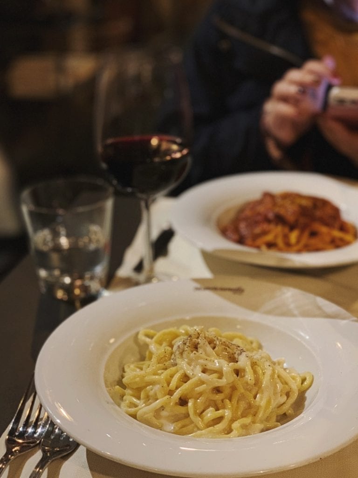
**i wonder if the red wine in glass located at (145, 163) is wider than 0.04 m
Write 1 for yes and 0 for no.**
1

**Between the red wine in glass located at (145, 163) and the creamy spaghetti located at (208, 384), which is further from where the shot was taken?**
red wine in glass

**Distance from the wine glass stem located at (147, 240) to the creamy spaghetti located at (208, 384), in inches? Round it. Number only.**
9

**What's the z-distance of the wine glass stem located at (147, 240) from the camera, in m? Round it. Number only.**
0.83

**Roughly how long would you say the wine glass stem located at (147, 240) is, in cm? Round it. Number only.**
8

